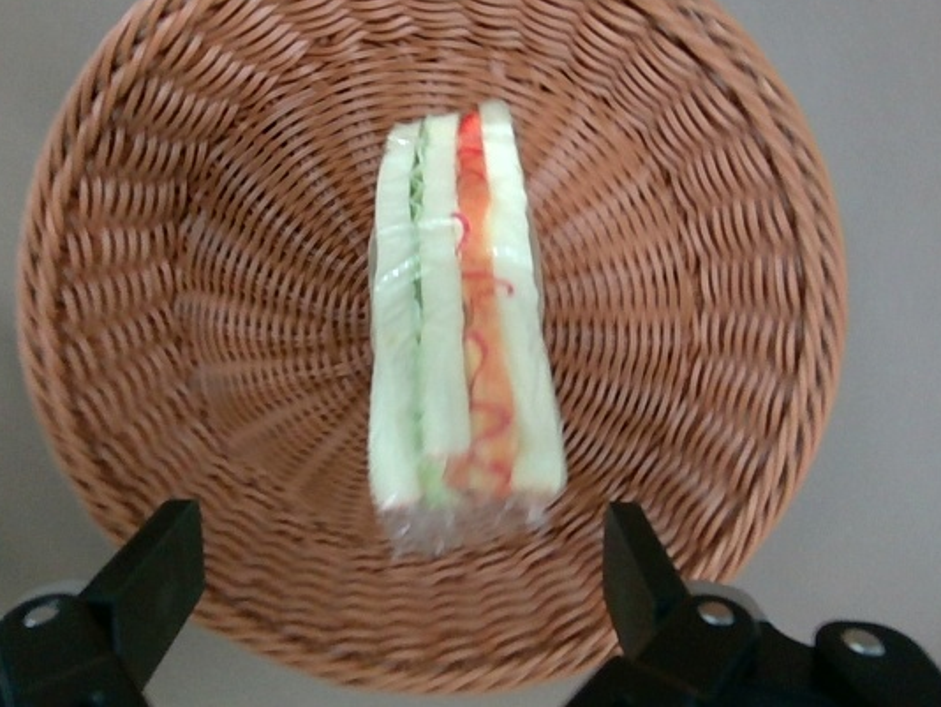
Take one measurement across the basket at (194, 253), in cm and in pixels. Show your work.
Real span ≈ 29.0 cm
Opposite edges: (91, 512), (769, 66)
Span in pixels = √((769 − 91)² + (512 − 66)²) = 812 px
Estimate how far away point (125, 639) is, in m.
0.12
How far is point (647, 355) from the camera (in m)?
0.28
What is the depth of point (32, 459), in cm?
32.0
